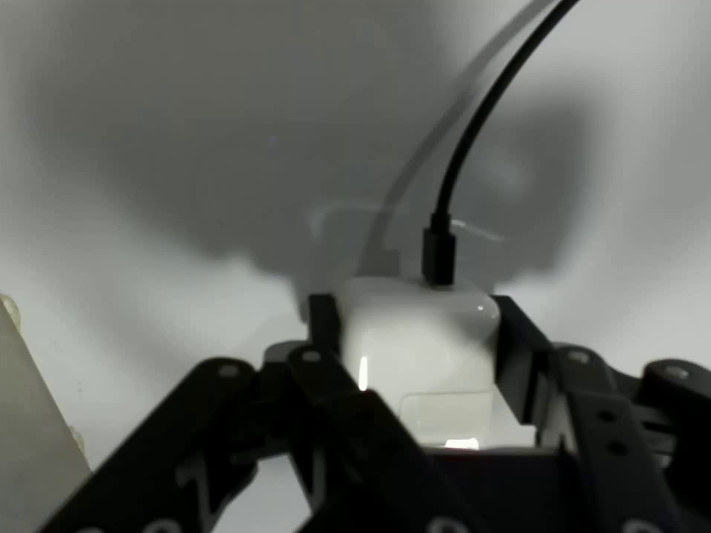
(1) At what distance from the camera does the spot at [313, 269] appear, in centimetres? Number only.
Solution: 18
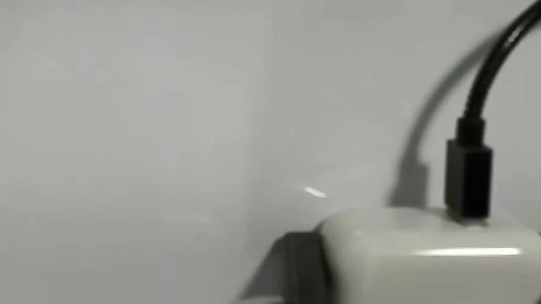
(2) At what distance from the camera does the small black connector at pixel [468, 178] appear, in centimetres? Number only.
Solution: 16
